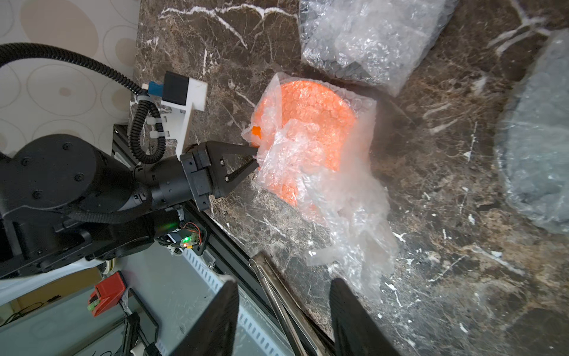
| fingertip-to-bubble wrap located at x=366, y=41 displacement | 0.08 m right / 0.11 m up / 0.17 m forward |
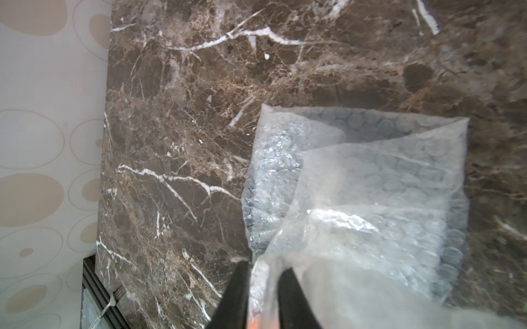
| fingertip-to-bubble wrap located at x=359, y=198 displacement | 0.06 m right / 0.01 m up / 0.04 m forward |
